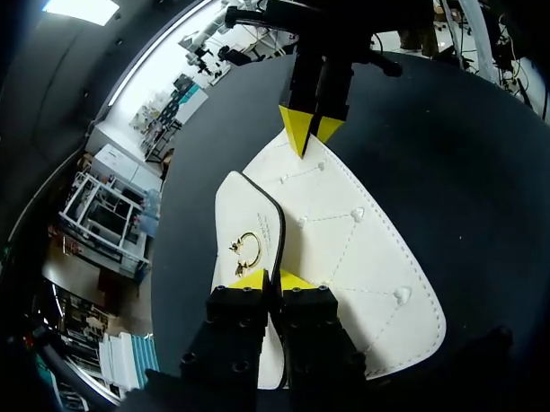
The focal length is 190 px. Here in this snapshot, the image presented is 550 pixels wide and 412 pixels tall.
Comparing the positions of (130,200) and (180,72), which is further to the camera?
(180,72)

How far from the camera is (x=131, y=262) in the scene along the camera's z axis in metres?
2.689

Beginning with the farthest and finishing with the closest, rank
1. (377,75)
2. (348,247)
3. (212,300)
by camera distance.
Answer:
(377,75), (348,247), (212,300)

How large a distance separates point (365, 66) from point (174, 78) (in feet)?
18.411

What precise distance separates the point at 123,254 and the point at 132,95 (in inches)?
170.95

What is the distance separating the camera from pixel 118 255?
2.409 m

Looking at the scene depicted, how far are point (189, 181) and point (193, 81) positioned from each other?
17.177ft

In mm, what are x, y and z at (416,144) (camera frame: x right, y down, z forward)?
(135, -58, 137)

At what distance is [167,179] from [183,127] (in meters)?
0.775

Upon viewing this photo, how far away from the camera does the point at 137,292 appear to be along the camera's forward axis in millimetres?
2706

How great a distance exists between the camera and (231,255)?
0.165m

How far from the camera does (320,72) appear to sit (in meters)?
0.117

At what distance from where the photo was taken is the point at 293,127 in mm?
141

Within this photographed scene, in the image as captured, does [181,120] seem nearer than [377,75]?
No

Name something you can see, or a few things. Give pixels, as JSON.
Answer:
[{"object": "gold ring clasp", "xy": [246, 247]}]

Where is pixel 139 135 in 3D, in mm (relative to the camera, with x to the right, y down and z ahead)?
(-3936, -2070, 4241)

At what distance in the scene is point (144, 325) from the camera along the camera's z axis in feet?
6.604

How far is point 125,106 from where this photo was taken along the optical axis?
361.1cm
